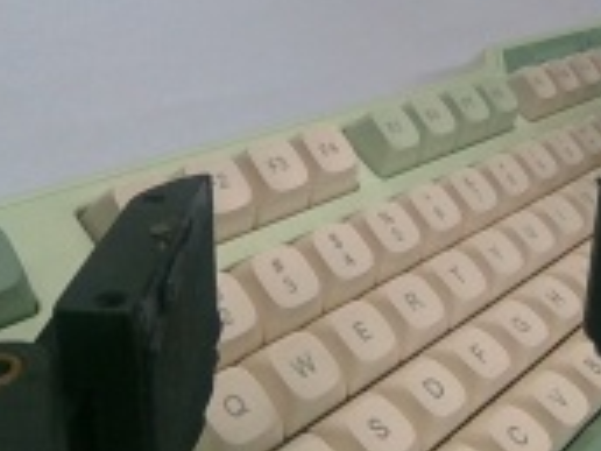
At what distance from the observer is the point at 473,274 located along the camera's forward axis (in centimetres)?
19.4

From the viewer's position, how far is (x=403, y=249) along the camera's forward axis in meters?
0.187

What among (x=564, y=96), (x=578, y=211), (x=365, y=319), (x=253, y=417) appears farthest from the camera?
(x=564, y=96)

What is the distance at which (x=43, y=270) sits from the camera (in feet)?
0.496

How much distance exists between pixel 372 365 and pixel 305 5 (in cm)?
21.6

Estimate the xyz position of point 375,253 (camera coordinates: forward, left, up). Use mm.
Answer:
(185, -19, -7)

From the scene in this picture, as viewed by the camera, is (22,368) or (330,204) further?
(330,204)

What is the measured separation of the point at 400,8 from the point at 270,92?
123 mm

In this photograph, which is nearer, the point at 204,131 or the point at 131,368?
the point at 131,368

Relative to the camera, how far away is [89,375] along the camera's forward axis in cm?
7.2

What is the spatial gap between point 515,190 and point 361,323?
0.269ft

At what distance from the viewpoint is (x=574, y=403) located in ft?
0.576

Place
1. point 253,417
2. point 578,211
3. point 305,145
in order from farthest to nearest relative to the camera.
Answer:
point 578,211
point 305,145
point 253,417

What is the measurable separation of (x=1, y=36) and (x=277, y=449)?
171 millimetres

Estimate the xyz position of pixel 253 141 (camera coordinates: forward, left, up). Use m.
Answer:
(0.197, 0.012, 0.022)

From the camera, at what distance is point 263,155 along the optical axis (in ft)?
0.604

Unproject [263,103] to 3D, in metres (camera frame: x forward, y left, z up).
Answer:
(0.272, 0.013, 0.044)

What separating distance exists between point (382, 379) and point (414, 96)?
4.05 inches

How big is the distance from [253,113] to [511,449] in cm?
14.9

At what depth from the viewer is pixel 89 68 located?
0.820ft

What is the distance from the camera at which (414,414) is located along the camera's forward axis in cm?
15.7

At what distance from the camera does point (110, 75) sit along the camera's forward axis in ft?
0.827

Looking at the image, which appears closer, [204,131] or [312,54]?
[204,131]
